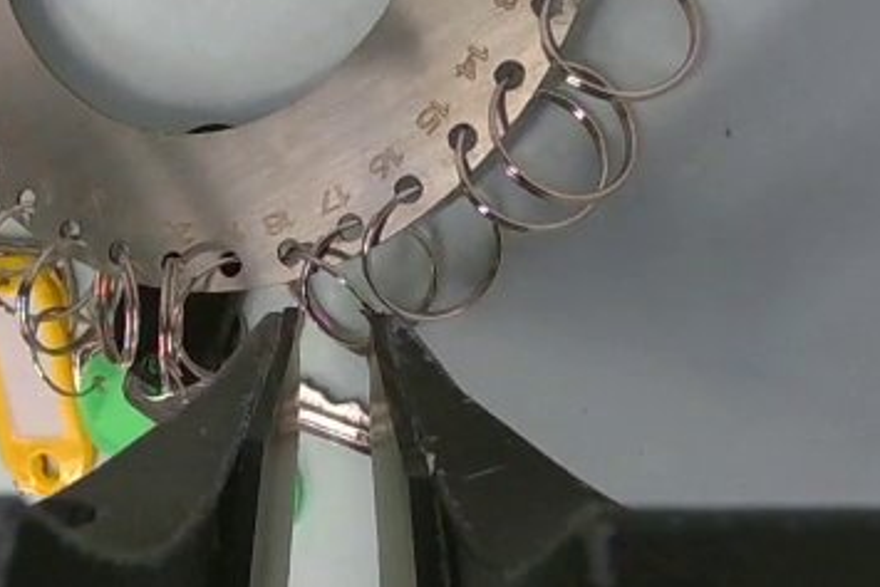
**For someone facing the lens head-on, which arm, right or left, would have to reach across their body to touch the yellow tag at pixel (x=21, y=380)?**
left

**If a scanner swept across the photo starting from its right edge, which would it reach first, the silver key shaft at pixel (x=335, y=419) or the yellow tag at pixel (x=21, y=380)?**
the silver key shaft

